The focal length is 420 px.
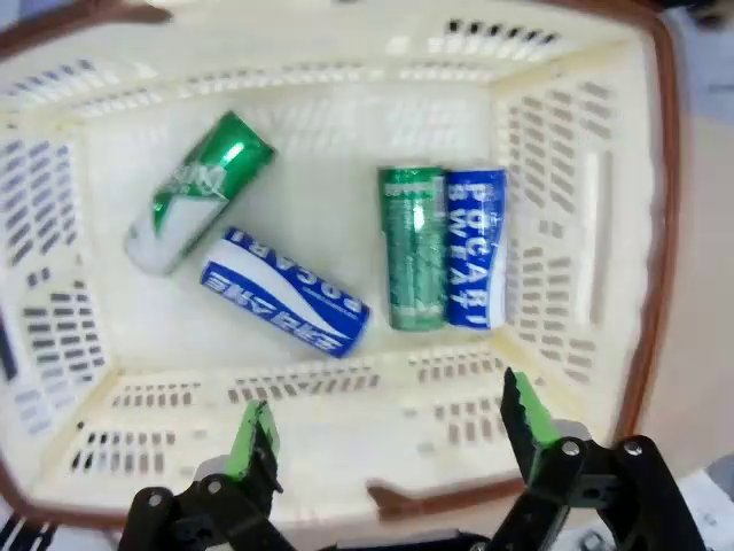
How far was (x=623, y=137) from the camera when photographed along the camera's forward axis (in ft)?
0.592

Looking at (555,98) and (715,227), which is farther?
(715,227)

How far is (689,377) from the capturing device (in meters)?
0.466

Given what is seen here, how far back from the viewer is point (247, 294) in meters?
0.295

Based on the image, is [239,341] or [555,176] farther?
[239,341]

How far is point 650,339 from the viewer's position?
0.182m

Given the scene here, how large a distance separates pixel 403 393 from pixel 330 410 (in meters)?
0.057

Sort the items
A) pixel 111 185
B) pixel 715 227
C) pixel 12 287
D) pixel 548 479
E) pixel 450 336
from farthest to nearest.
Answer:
1. pixel 715 227
2. pixel 450 336
3. pixel 111 185
4. pixel 12 287
5. pixel 548 479

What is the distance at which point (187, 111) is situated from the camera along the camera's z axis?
0.978ft

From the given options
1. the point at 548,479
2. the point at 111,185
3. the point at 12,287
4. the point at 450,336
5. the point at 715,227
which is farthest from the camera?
the point at 715,227

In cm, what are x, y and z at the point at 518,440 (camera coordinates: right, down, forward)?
(5.0, 5.3, 12.6)

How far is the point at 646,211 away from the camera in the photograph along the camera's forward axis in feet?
0.558

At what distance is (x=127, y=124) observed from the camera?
291 millimetres

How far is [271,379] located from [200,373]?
2.80 inches

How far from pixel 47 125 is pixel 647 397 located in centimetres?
44.1

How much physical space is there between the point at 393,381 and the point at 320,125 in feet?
0.700

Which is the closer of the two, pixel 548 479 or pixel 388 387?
pixel 548 479

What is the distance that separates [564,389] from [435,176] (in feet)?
0.588

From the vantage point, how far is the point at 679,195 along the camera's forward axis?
0.520 ft

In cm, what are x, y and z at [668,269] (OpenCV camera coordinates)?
(14.9, -0.6, 17.0)

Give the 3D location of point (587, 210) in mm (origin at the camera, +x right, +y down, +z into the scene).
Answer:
(133, -43, 227)

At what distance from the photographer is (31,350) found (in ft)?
0.688

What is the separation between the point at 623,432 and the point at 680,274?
33.8 centimetres
